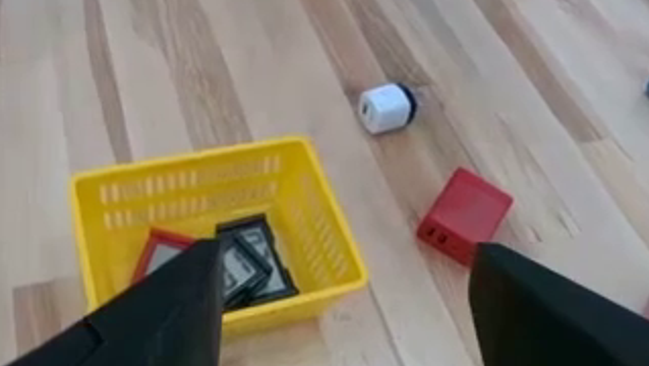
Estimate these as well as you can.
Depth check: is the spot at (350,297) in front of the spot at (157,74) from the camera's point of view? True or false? True
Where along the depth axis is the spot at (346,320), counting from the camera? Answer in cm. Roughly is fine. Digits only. 42
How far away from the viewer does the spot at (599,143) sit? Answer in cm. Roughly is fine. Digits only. 56
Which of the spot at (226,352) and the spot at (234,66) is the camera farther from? spot at (234,66)
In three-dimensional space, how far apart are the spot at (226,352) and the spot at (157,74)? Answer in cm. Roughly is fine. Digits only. 24
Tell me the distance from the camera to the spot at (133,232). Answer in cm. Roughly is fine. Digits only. 43
